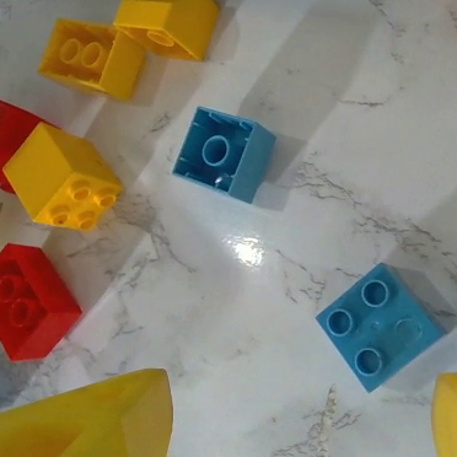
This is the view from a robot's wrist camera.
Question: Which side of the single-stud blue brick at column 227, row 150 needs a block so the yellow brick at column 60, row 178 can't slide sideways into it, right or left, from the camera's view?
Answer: Left

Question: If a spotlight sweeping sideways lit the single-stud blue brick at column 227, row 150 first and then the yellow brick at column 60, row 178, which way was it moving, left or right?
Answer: Left

